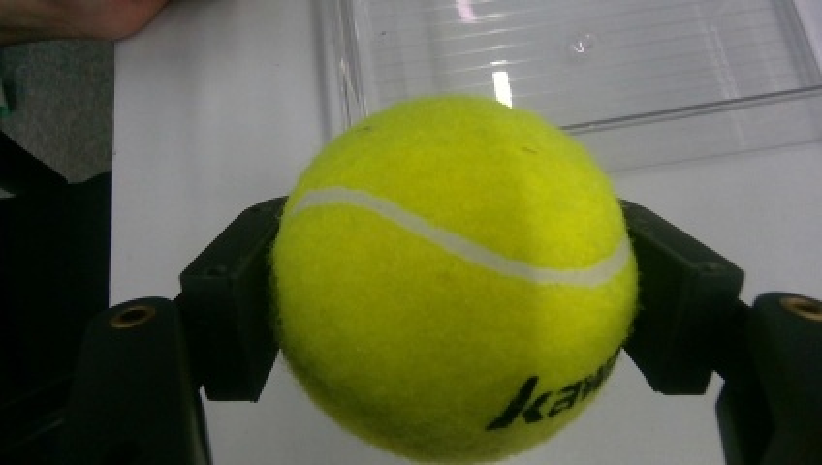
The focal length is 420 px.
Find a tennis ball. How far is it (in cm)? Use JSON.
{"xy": [454, 274], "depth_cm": 6.5}
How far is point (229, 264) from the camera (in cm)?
7.5
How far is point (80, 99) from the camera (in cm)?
101.3
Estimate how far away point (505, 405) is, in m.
0.066
